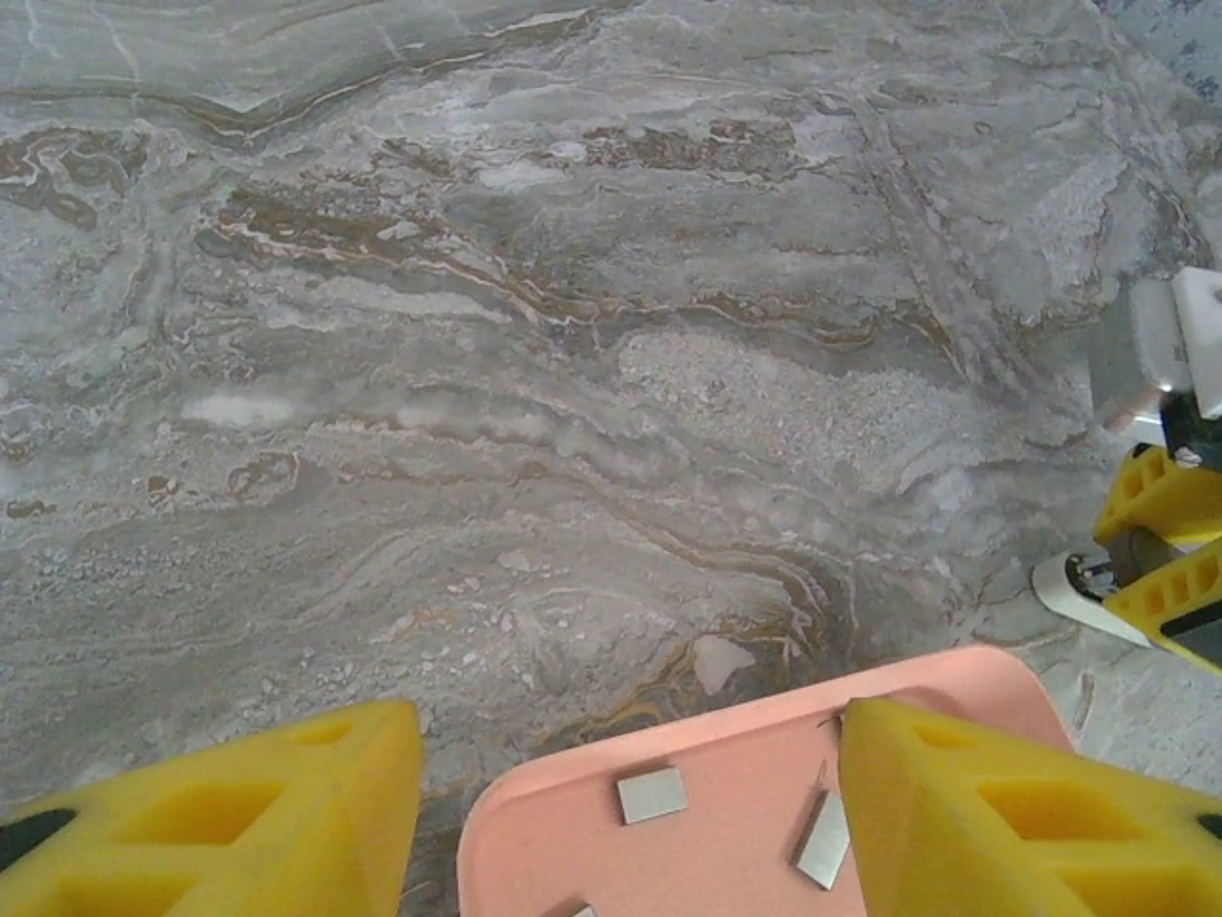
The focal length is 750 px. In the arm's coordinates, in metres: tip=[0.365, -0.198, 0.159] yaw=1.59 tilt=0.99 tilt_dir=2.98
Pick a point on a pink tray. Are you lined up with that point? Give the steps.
Pink tray: pixel (548, 849)
Spot straight below the gripper: (508, 821)
Error right in the image ≈ 0.012 m
Error up in the image ≈ -0.007 m
Image right, in the arm's axes = (cos(yaw), sin(yaw)) = (cos(1.59), sin(1.59)) = (-0.019, 1.000)
Image up, in the arm's axes = (-sin(yaw), cos(yaw)) = (-1.000, -0.019)
Move = error right × image right + error up × image up = 0.012 × (-0.019, 1.000) + (-0.007) × (-1.000, -0.019) = (0.007, 0.012) m
New position = tip + move = (0.365, -0.198) + (0.007, 0.012) = (0.372, -0.186) m
Length of the move = √(0.007² + 0.012²) = 0.014 m
Lined up (within 0.02 m)? 0.014 < 0.02, so yes
